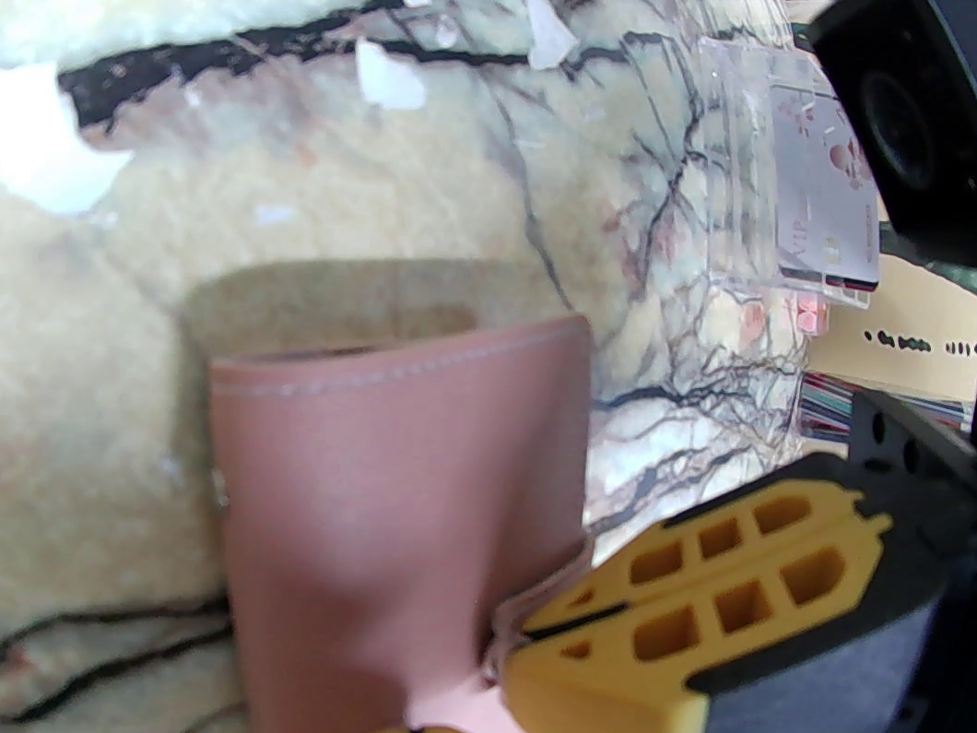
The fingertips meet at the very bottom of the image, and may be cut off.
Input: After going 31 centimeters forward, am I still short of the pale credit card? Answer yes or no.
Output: No.
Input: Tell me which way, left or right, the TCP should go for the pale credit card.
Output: Right.
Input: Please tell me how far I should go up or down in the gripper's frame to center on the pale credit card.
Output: Up by 8.5 centimeters.
